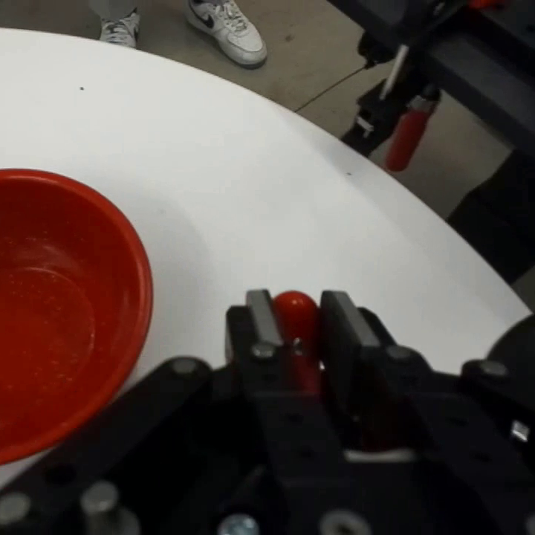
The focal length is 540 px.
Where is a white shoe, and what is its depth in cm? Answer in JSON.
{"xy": [117, 30], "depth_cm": 140.4}
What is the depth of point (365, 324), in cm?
14.4
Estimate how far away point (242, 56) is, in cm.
143.9
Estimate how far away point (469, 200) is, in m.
0.494
